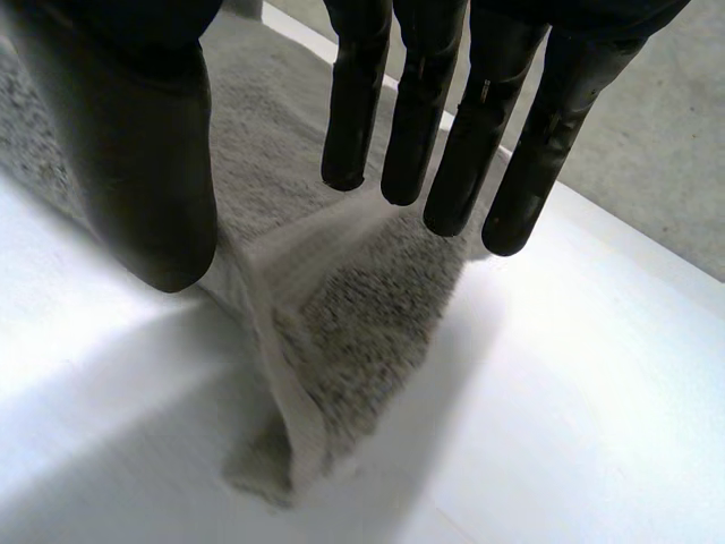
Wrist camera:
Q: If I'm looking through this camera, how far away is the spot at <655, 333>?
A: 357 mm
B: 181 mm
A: A
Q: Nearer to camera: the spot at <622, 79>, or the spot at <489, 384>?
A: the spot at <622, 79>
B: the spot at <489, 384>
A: B
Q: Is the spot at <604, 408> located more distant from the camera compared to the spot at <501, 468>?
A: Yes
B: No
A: A
